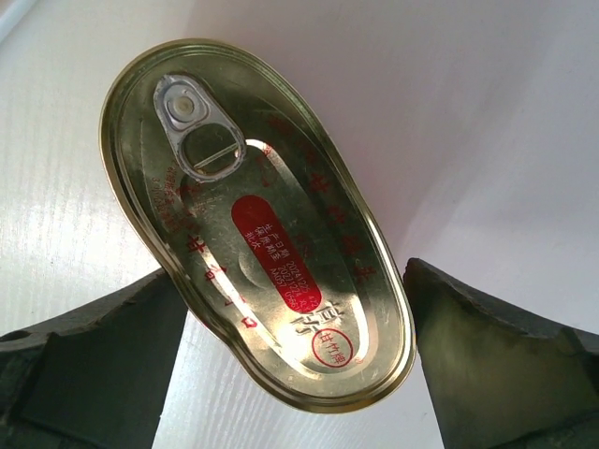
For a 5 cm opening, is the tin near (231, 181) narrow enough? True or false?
False

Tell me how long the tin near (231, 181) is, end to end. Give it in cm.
14.8 cm

